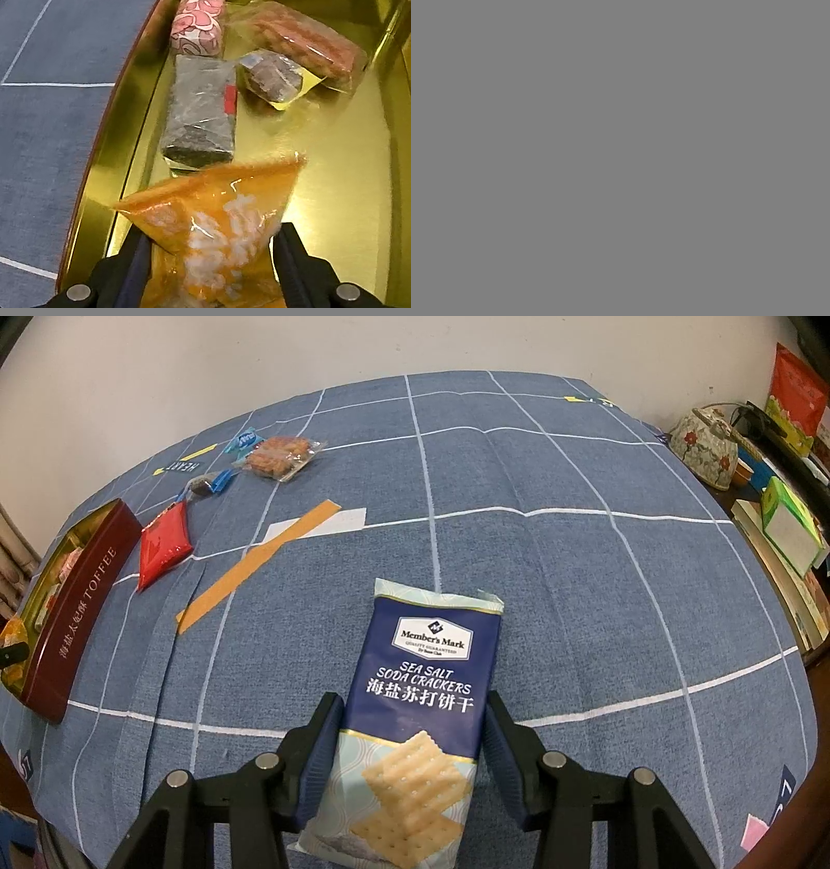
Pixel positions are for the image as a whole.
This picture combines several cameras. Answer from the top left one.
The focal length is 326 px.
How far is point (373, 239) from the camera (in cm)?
15.6
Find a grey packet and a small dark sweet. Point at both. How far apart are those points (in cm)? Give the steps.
Grey packet: pixel (204, 111), depth ≈ 16.1 cm
Small dark sweet: pixel (275, 77), depth ≈ 17.5 cm
Gap in the image plane ≈ 4.4 cm
Depth gap = 17.5 - 16.1 = 1.4 cm
Straight-line distance = sqrt(gap in the image plane^2 + depth gap^2) = sqrt(4.4^2 + 1.4^2) = 4.6 cm
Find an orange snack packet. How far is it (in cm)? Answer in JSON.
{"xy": [214, 227], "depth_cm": 10.0}
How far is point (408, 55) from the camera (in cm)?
19.9
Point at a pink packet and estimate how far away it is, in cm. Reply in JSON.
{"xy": [198, 32], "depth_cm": 19.4}
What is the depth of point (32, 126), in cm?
19.4
